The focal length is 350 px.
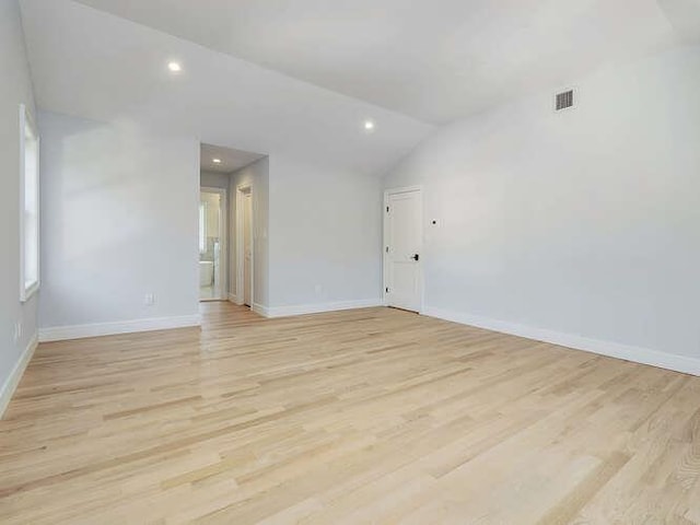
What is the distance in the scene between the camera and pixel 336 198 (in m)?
5.91

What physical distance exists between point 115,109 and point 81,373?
111 inches

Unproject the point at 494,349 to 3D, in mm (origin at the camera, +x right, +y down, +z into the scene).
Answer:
(1525, 915, 3725)

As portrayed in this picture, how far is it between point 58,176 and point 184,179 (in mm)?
1265

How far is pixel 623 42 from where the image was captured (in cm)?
310

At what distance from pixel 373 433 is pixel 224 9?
10.6 feet

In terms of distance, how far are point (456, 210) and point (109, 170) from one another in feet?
14.6

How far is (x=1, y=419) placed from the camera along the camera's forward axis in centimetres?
212

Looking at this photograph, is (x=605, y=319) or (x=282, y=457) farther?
(x=605, y=319)

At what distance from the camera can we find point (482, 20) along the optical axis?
283 centimetres

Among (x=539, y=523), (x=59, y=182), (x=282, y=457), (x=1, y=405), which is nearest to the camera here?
(x=539, y=523)

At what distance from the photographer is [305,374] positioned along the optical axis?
9.62ft

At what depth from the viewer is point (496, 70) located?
11.9 ft

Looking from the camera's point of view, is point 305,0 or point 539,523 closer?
point 539,523

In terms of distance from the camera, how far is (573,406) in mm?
2381

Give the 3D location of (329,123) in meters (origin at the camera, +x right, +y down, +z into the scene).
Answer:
(-0.27, -1.89, 4.81)

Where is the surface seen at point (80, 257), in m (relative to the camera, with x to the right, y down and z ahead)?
(-3.03, -0.06, 3.98)

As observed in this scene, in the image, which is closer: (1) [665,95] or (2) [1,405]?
(2) [1,405]

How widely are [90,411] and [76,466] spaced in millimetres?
666

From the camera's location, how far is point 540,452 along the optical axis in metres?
1.84

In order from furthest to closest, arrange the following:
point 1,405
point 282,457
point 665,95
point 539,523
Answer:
point 665,95 → point 1,405 → point 282,457 → point 539,523

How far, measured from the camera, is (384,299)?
21.2 ft

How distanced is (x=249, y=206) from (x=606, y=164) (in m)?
5.13
